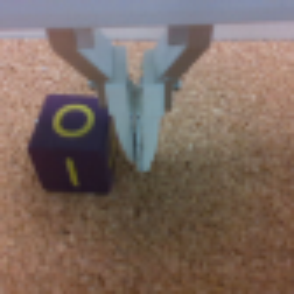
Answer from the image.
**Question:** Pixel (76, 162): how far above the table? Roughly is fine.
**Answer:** Approximately 1 inch

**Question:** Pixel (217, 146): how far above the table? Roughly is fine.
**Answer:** Approximately 0 inches

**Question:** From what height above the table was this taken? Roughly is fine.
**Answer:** Approximately 6 inches

